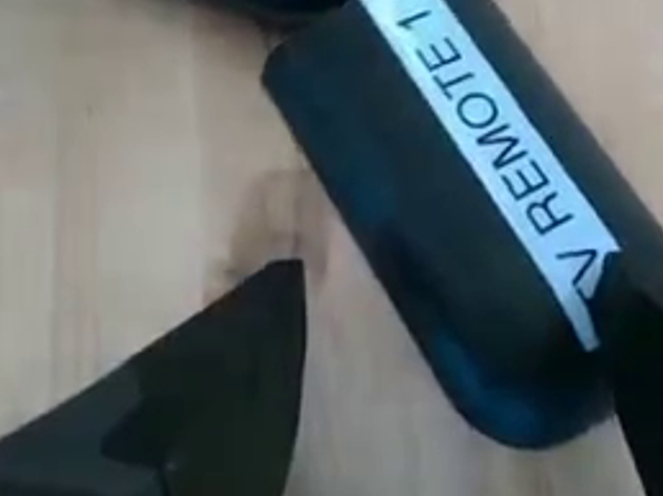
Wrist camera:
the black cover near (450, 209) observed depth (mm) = 107
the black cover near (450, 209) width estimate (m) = 0.04
